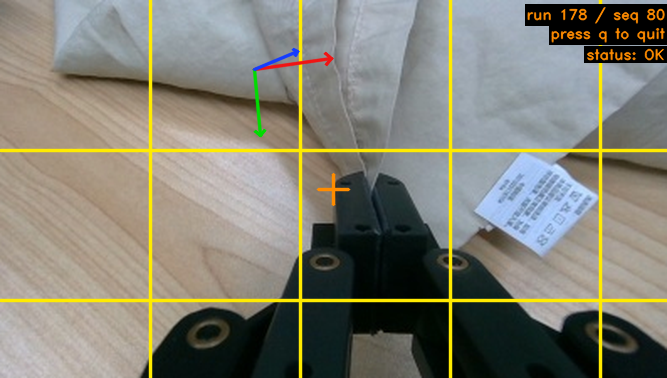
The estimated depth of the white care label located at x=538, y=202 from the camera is 12 cm.
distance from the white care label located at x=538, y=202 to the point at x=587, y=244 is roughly 3 cm
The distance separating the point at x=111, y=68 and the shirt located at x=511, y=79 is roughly 15 cm.
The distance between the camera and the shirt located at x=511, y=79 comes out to 12 cm.
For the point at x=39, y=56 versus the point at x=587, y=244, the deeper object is the point at x=39, y=56.
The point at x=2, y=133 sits 13 cm from the camera.
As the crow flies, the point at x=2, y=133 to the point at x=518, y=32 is 19 cm.
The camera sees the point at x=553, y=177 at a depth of 12 cm.
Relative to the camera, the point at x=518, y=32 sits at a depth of 13 cm.
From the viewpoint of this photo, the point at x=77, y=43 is 14 cm away.
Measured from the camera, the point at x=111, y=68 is 14 cm away.
